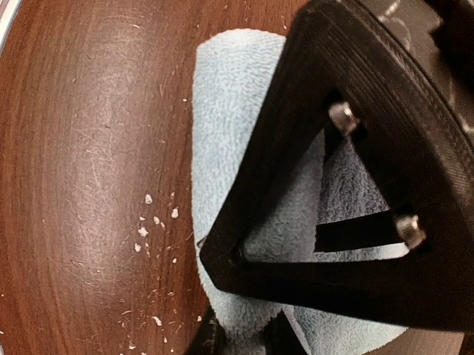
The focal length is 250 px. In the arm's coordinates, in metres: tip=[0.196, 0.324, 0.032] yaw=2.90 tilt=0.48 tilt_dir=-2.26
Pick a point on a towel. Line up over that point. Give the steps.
Towel: pixel (235, 62)
Going straight down, the gripper lands at: (244, 310)
Offset right in the image ~ -0.006 m
Offset up in the image ~ 0.088 m
Image right, in the arm's axes = (cos(yaw), sin(yaw)) = (cos(2.90), sin(2.90)) = (-0.971, 0.239)
Image up, in the arm's axes = (-sin(yaw), cos(yaw)) = (-0.239, -0.971)
Move = offset right * image right + offset up * image up = -0.006 * (-0.971, 0.239) + 0.088 * (-0.239, -0.971) = (-0.015, -0.087) m
Goal = tip + move = (0.196, 0.324) + (-0.015, -0.087) = (0.181, 0.237) m
Distance to move = sqrt((-0.015)**2 + (-0.087)**2) = 0.088 m
Already lined up (within 0.02 m)? 0.088 >= 0.02, so no
